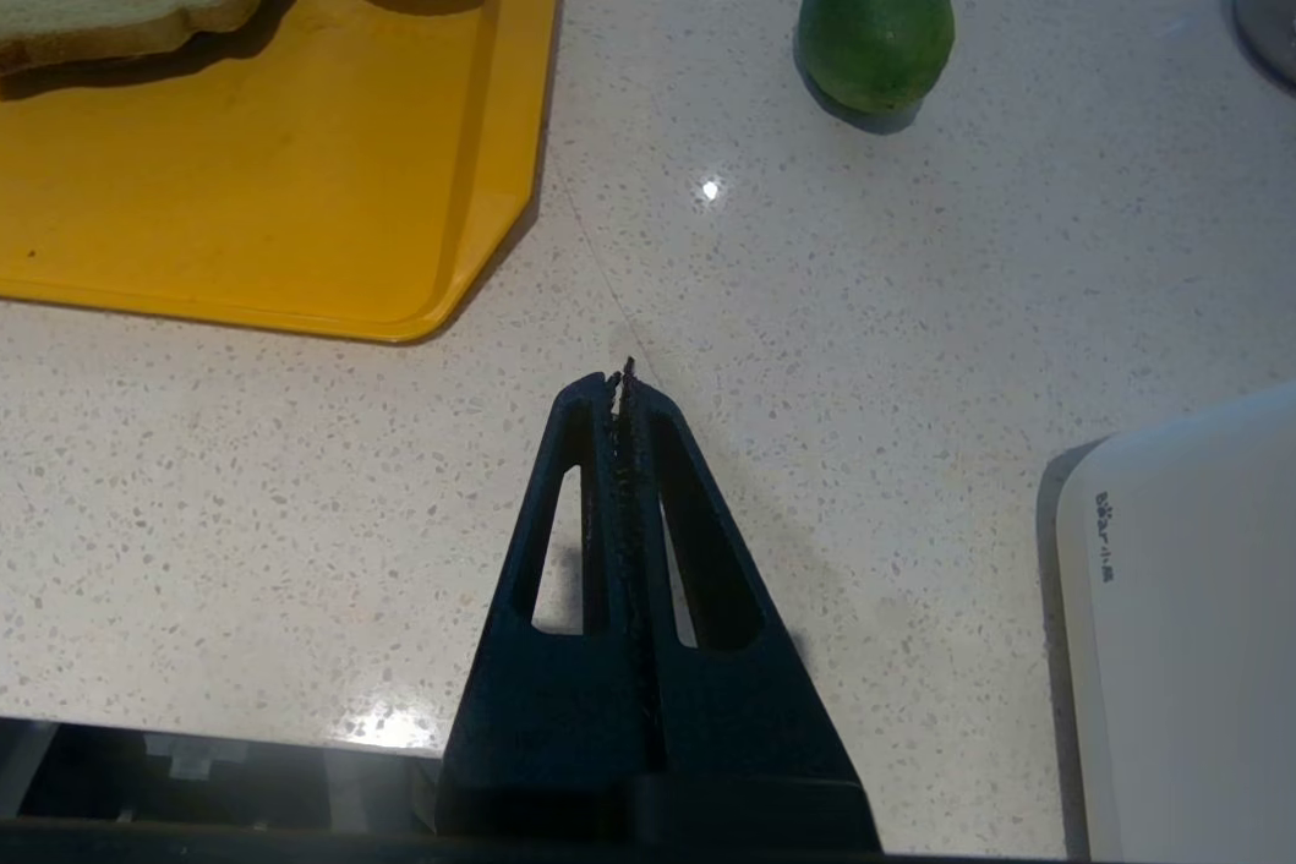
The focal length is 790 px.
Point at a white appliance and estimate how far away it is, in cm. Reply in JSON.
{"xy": [1187, 497], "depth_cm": 26.0}
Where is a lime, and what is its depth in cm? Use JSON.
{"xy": [871, 40], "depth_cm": 35.1}
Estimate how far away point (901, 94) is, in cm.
35.8
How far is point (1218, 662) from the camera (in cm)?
24.6
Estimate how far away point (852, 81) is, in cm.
36.4
